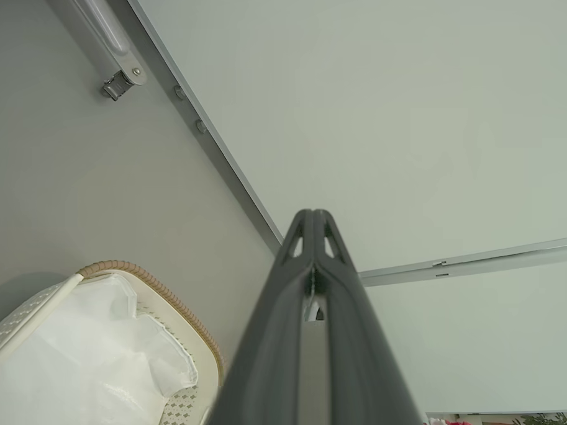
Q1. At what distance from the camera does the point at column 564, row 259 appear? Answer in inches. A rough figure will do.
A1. It's about 28in away.

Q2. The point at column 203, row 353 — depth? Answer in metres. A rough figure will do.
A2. 0.49m or so.

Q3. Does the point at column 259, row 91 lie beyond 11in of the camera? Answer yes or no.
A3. Yes

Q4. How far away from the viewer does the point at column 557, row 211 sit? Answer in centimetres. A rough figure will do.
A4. Roughly 64cm from the viewpoint.

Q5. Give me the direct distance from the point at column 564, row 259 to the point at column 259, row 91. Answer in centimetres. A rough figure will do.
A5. Approximately 86cm.

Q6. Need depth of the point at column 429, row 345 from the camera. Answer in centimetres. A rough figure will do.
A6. Around 107cm.

